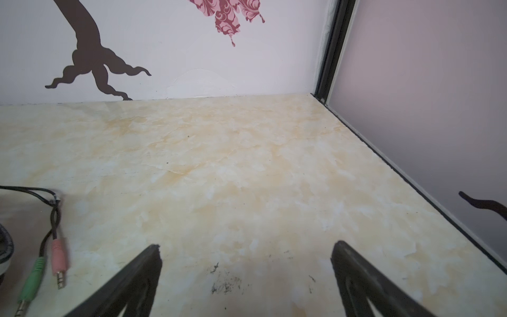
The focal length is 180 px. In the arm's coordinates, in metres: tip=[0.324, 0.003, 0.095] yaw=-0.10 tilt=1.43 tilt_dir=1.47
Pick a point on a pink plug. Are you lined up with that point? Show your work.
Pink plug: pixel (59, 261)
Where the gripper would land if lowered vertically: (244, 310)
Error right in the picture ≈ -0.170 m
Error up in the picture ≈ 0.032 m
Picture right, in the arm's axes = (cos(yaw), sin(yaw)) = (cos(-0.10), sin(-0.10)) = (0.995, -0.100)
Picture up, in the arm's axes = (-sin(yaw), cos(yaw)) = (0.100, 0.995)
Move = error right · picture right + error up · picture up = -0.170 · (0.995, -0.100) + 0.032 · (0.100, 0.995) = (-0.166, 0.049) m
Goal = tip + move = (0.324, 0.003) + (-0.166, 0.049) = (0.158, 0.052) m
Length of the move = √((-0.166)² + 0.049²) = 0.173 m
Lined up (within 0.02 m)? 0.173 ≥ 0.02, so no
